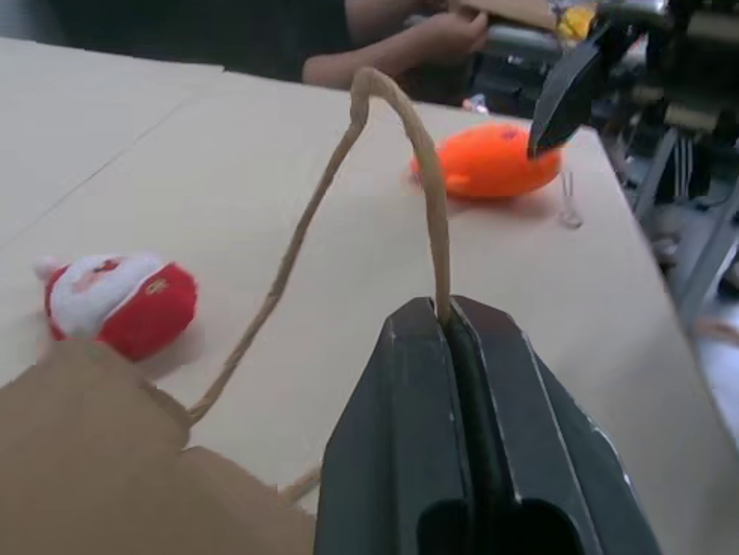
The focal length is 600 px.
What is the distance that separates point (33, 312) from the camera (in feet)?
1.069

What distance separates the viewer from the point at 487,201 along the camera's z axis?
483 mm

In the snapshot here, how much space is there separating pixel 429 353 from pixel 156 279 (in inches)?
9.65

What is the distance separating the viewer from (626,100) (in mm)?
227

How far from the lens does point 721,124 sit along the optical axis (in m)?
0.216

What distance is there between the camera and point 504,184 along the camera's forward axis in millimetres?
448

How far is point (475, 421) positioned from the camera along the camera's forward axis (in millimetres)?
67

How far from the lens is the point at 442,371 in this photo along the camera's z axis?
71 mm

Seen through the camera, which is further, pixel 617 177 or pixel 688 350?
pixel 617 177

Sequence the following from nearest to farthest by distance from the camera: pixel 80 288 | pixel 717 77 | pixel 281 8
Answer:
pixel 717 77
pixel 80 288
pixel 281 8

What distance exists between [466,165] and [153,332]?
262mm

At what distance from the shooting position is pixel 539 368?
0.237ft

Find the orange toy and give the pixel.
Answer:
(489,160)

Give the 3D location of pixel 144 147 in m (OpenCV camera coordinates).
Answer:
(-0.196, -0.114, 0.517)

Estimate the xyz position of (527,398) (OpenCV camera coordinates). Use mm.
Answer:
(18, 14, 68)

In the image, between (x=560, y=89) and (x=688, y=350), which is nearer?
(x=560, y=89)

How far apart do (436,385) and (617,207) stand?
1.584 ft
